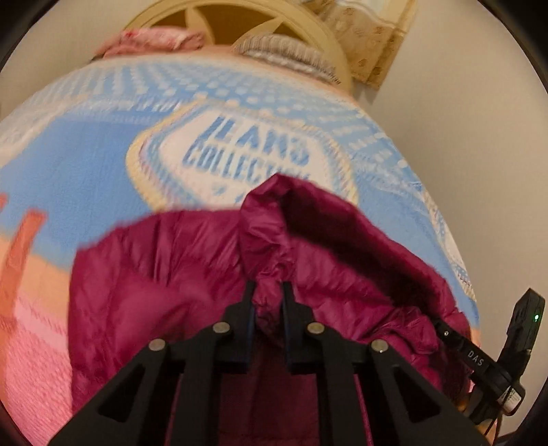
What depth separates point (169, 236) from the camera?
0.143 m

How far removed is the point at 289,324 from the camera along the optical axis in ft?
0.270

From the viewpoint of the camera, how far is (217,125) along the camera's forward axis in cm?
30.1

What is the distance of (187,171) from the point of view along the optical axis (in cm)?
22.7

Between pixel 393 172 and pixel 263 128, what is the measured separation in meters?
0.324

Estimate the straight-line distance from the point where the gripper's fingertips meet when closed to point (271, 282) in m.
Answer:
0.017

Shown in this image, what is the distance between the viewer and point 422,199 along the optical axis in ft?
1.362

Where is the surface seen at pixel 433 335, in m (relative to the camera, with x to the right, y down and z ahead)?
(0.175, 0.106, 0.152)

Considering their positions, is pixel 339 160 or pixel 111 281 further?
pixel 339 160

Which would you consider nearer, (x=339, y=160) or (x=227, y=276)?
(x=227, y=276)

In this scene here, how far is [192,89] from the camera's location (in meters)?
0.374

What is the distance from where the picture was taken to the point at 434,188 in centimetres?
115.4

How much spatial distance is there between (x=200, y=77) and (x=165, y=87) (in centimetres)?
13.7

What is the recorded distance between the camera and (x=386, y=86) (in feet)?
3.854

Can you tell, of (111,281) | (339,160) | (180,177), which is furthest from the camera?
(339,160)

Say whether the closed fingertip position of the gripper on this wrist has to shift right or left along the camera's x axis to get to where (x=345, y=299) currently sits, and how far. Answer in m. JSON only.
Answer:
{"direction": "right", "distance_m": 0.064}

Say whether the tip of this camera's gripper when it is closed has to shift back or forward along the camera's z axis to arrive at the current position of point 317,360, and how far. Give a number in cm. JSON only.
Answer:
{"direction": "back", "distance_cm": 6.6}

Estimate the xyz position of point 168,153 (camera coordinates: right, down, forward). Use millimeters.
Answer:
(-127, -103, 233)

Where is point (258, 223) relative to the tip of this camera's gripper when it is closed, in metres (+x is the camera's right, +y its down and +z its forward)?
(-0.006, -0.042, 0.007)

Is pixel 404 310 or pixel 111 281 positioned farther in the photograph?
pixel 404 310

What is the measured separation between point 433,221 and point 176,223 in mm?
510

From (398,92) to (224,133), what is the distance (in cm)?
175.6

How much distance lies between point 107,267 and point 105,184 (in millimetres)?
139

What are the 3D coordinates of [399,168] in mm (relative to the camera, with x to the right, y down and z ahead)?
(355, -179, 469)

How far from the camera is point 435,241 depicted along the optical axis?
0.329 meters

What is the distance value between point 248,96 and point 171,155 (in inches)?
11.95

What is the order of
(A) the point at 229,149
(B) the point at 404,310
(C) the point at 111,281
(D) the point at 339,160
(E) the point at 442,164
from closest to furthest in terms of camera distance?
(C) the point at 111,281 < (B) the point at 404,310 < (A) the point at 229,149 < (D) the point at 339,160 < (E) the point at 442,164
